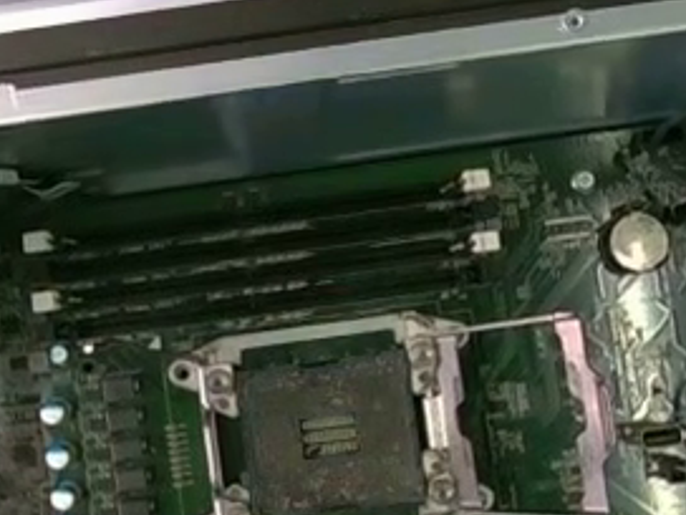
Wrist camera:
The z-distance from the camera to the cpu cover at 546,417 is 34 cm.
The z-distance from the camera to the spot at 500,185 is 35 cm.
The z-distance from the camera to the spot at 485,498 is 34 cm.
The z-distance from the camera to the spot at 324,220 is 35 cm.
